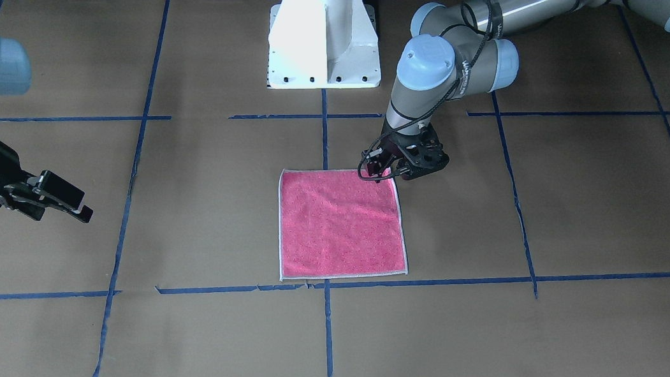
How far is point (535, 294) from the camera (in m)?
0.85
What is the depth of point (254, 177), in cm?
92.5
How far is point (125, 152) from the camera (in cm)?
93.0
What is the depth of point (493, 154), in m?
0.97
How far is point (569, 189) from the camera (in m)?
0.95
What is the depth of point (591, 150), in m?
1.00
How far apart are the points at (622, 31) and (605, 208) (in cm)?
54.9
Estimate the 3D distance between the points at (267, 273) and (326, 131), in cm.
34.8
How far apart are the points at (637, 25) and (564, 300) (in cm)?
81.1
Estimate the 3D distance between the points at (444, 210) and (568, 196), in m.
0.27
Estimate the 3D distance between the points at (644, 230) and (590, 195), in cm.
12.8
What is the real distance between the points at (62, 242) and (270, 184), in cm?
41.0
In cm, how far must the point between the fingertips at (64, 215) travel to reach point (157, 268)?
21.2
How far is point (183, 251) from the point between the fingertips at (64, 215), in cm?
22.7
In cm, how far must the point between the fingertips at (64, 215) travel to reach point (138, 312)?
22.7
